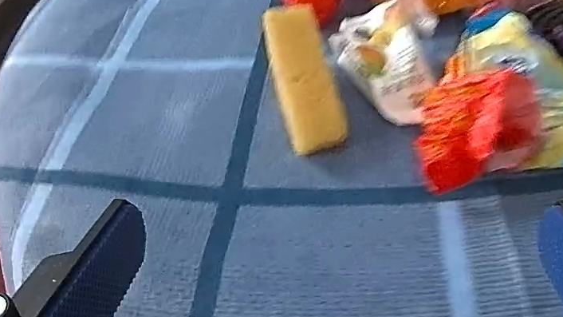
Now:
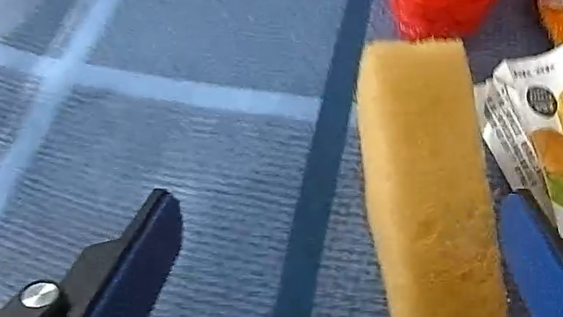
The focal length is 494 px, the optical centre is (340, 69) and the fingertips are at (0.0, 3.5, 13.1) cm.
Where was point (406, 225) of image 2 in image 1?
[286, 80]
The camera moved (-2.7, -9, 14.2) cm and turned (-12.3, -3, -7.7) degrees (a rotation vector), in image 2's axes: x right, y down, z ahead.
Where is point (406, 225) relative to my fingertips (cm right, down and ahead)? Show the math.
Match in image 1: (286, 80)
Lens distortion: small
Corrected for the turn = (286, 80) rotated by (12.3, 3, 7.7) degrees = (317, -33)
Shift in y = -33 − 225 = -258 px
Pixels from centre = -33 − 69 = -102 px
Depth = (focal length × move down − pixels from centre × move ahead) ÷ shift = (494 × (-9) − (-102) × 14.2) ÷ (-258) = (-4446 − (-1448.4)) ÷ (-258) = -2997.6 ÷ (-258) = 11.6 cm
Right of the camera = (x − centre x) × depth ÷ focal length = (406 − 340) × 11.6 ÷ 494 = 1.5 cm
Down from the camera = (y − centre y) × depth ÷ focal length = (225 − 69) × 11.6 ÷ 494 = 3.7 cm
Offset = (right, down, depth) − fingertips = (1.5, 3.7, 11.6) − (0.0, 3.5, 13.1) = (1.5, 0.2, -1.5) cm
Between the fingers? yes
